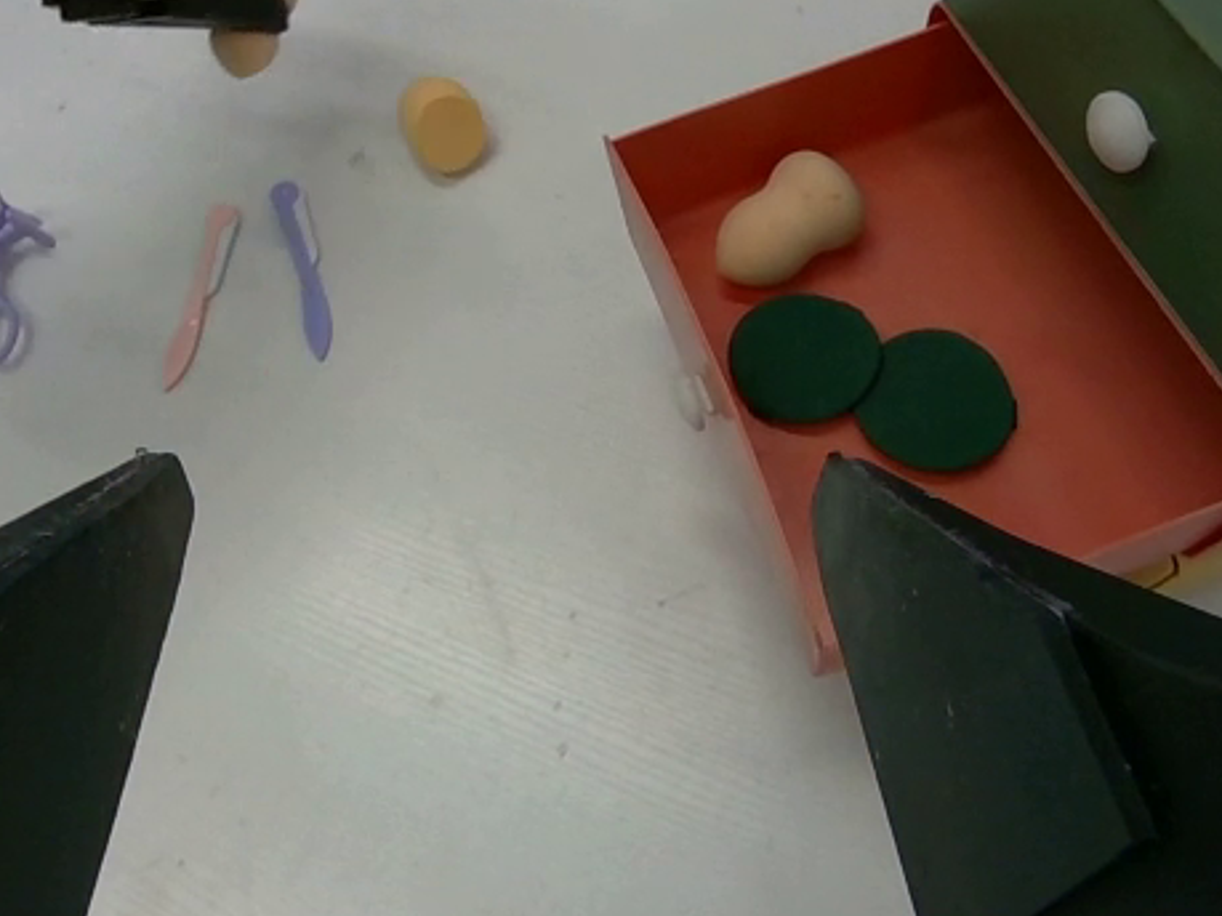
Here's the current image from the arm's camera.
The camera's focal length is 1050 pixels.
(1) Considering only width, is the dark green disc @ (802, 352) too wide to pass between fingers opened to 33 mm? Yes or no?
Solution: yes
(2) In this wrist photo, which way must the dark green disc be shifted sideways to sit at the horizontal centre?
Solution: left
